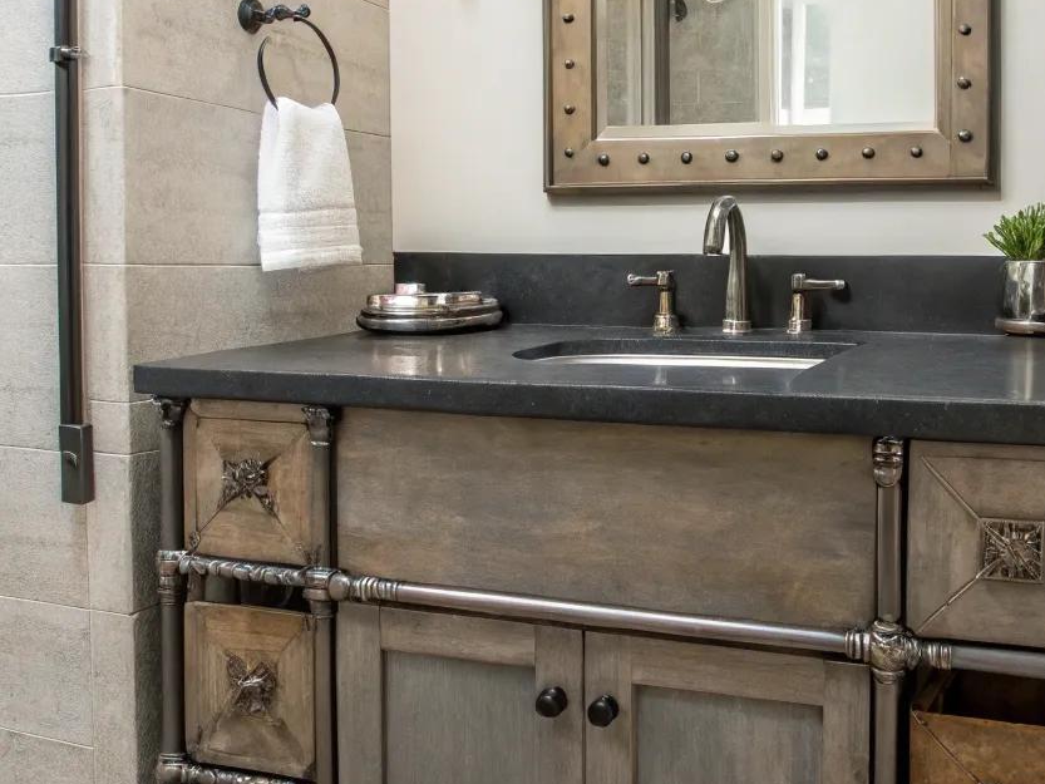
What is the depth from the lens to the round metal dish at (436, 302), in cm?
186.6
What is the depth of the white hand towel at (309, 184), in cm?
176.3
